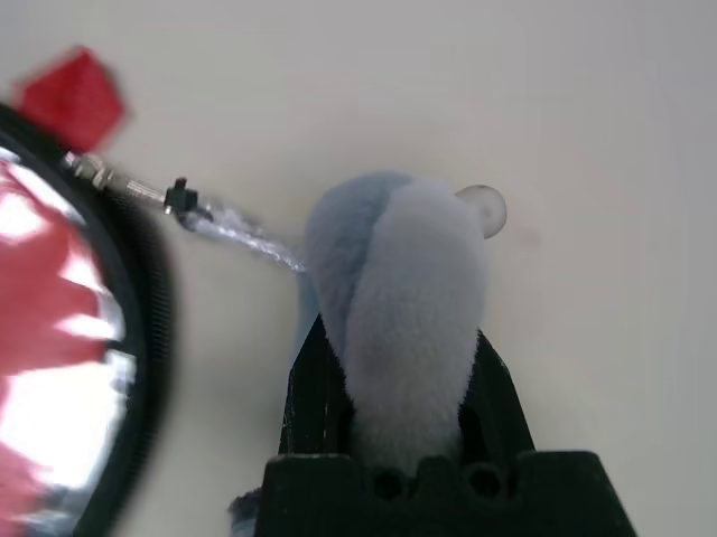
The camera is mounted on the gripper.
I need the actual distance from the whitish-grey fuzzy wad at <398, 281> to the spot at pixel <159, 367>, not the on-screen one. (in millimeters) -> The real-world distance between the whitish-grey fuzzy wad at <398, 281> and the spot at pixel <159, 367> is approximately 73 millimetres.
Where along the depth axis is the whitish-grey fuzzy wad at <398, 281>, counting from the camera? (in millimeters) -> Seen from the camera, the whitish-grey fuzzy wad at <398, 281> lies at a depth of 89 millimetres.
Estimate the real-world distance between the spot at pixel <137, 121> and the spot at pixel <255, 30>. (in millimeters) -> The Euclidean distance from the spot at pixel <137, 121> to the spot at pixel <255, 30> measures 47 millimetres.
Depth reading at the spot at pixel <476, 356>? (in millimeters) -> The image puts the spot at pixel <476, 356> at a depth of 94 millimetres.
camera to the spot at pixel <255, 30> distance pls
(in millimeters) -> Looking through the camera, the spot at pixel <255, 30> is about 137 millimetres away.
